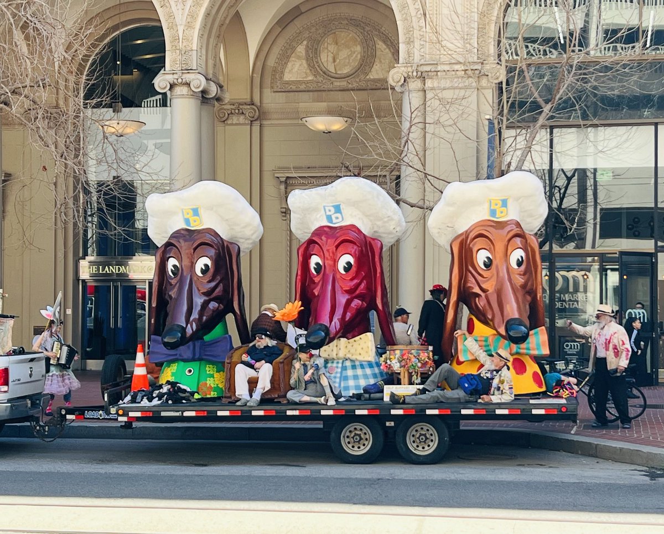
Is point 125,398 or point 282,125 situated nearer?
point 125,398

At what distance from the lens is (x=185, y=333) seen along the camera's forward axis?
10914 millimetres

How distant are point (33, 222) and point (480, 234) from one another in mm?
14316

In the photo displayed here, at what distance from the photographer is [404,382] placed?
10703mm

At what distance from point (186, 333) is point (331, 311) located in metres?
1.75

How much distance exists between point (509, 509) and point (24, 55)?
938 cm

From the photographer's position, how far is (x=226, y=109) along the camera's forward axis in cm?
2202

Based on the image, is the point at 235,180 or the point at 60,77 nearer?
the point at 60,77

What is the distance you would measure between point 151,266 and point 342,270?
12068mm

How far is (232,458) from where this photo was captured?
35.8 feet

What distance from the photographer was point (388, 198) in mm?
11469

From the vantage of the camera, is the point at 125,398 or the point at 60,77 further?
the point at 60,77

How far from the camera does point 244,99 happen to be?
72.1ft

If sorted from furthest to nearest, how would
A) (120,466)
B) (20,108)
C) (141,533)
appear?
(20,108) > (120,466) > (141,533)

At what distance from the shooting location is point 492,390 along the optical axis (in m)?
10.3

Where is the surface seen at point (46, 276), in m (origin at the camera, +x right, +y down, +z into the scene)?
(-6.89, 0.23, 22.14)

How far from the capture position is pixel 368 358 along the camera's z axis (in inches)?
431

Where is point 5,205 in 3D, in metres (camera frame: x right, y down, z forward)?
(-7.96, -1.49, 22.36)

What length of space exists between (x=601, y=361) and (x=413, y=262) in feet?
17.0

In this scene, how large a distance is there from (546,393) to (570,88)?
338 inches

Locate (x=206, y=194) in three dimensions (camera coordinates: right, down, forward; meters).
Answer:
(-1.57, -0.90, 11.47)

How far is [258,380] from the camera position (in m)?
10.6

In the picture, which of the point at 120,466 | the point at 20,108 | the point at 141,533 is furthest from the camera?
the point at 20,108
